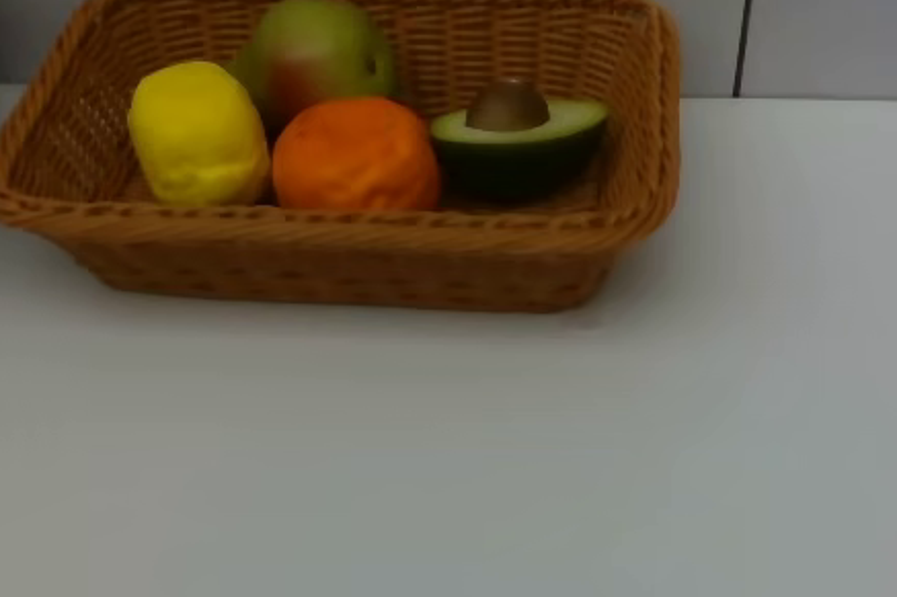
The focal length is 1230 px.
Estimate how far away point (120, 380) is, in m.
0.544
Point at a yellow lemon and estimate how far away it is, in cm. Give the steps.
Pixel: (191, 120)
Endpoints: (137, 148), (262, 124)
Size in the image = sqrt((262 - 137)^2 + (148 - 124)^2) = 127 px
Physical size ≈ 5.6 cm
Depth = focal length * physical size / size in the image = 1230 * 5.6 / 127 = 54.2 cm
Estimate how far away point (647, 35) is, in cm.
59.7
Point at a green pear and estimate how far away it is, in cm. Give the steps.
Pixel: (315, 48)
Endpoints: (241, 80), (381, 32)
Size in the image = sqrt((381 - 241)^2 + (80 - 32)^2) = 148 px
Physical size ≈ 7.0 cm
Depth = focal length * physical size / size in the image = 1230 * 7.0 / 148 = 58.2 cm
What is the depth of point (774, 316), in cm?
55.6
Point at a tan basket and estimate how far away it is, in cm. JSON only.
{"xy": [60, 175], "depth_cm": 57.0}
